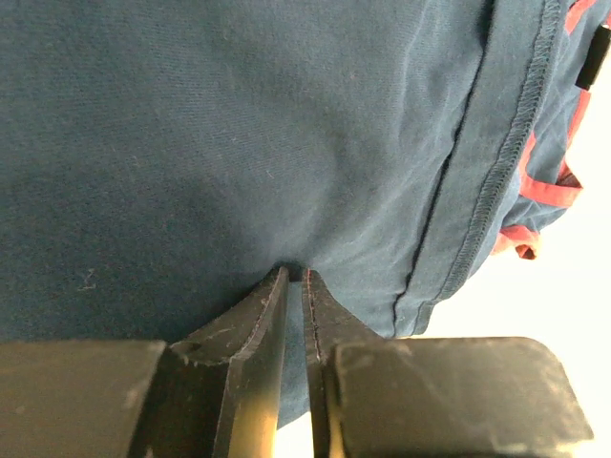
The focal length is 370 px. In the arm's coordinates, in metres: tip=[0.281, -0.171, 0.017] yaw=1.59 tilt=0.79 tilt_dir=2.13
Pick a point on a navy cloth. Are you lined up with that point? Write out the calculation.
Navy cloth: at (240, 143)
Where the gripper would land if lowered vertically: (293, 275)
Error right in the picture: about -0.023 m
Error up in the picture: about 0.059 m
Picture right, in the arm's axes = (cos(yaw), sin(yaw)) = (cos(1.59), sin(1.59)) = (-0.019, 1.000)
Picture up, in the arm's axes = (-sin(yaw), cos(yaw)) = (-1.000, -0.019)
Move = error right * picture right + error up * picture up = -0.023 * (-0.019, 1.000) + 0.059 * (-1.000, -0.019) = (-0.059, -0.024) m
Target = tip + move = (0.281, -0.171) + (-0.059, -0.024) = (0.222, -0.195) m
Distance to move = sqrt((-0.059)^2 + (-0.024)^2) = 0.064 m
Lined up (within 0.02 m)? 0.064 >= 0.02, so no
